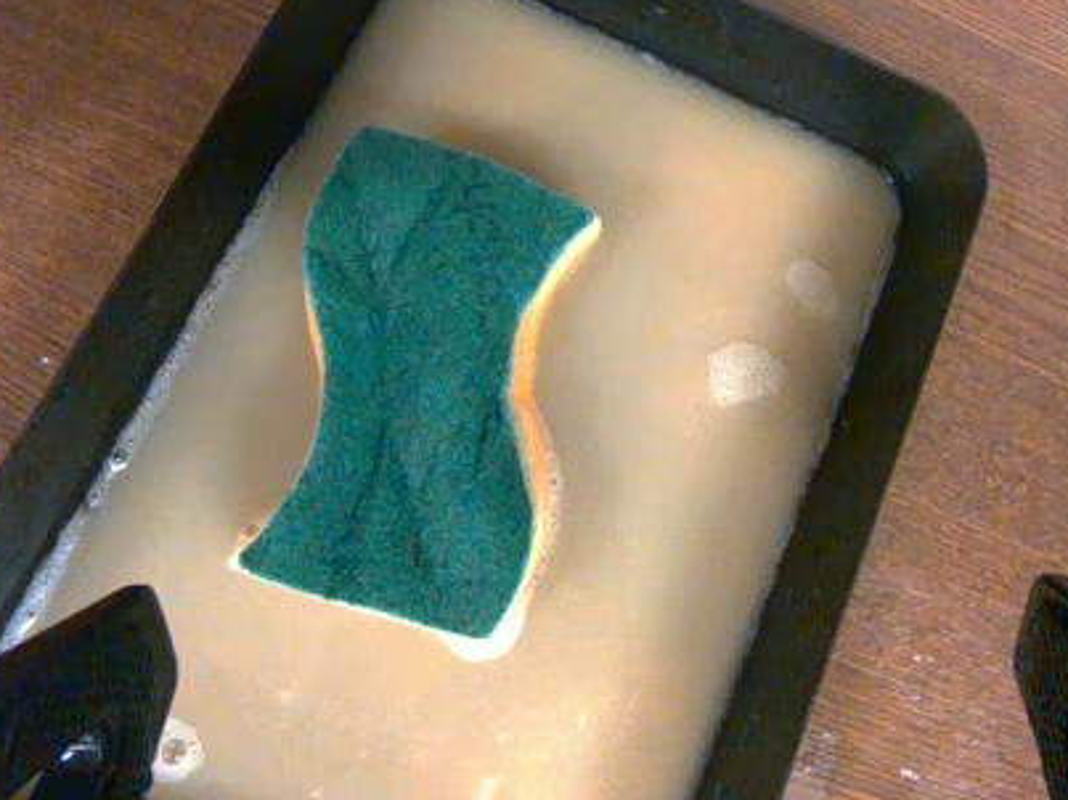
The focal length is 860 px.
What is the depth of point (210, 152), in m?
0.216
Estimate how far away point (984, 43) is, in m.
0.296
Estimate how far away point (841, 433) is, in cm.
24.5
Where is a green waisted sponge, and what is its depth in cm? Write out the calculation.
Position in the image: (406, 533)
Edge pixels: (382, 613), (476, 154)
Size in the image = sqrt((476 - 382)^2 + (613 - 154)^2) = 469 px
Real size: about 11.5 cm
Distance = focal length * real size / size in the image = 860 * 11.5 / 469 = 21.1 cm
